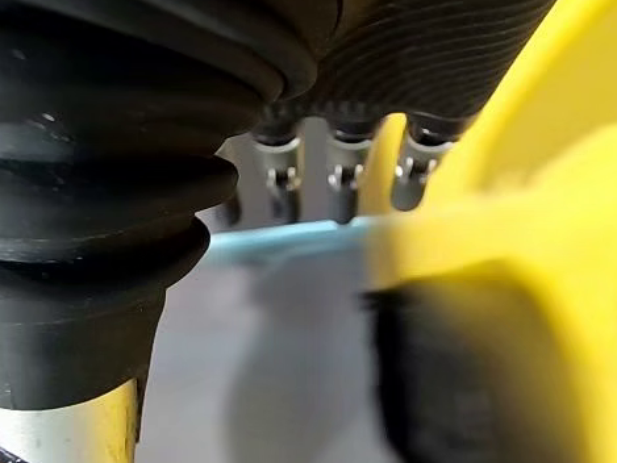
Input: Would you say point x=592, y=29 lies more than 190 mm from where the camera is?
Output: No
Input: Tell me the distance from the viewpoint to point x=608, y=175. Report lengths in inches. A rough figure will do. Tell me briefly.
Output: Looking through the camera, point x=608, y=175 is about 5 in away.
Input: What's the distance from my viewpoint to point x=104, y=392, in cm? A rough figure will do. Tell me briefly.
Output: From the viewpoint of this photo, point x=104, y=392 is 7 cm away.
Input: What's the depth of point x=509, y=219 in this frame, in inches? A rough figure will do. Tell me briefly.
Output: The depth of point x=509, y=219 is 6 in.
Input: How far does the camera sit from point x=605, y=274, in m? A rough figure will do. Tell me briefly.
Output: The z-distance from the camera to point x=605, y=274 is 0.12 m.
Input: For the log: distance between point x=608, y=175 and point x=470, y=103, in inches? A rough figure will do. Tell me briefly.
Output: Measured point to point, point x=608, y=175 and point x=470, y=103 are 2 in apart.
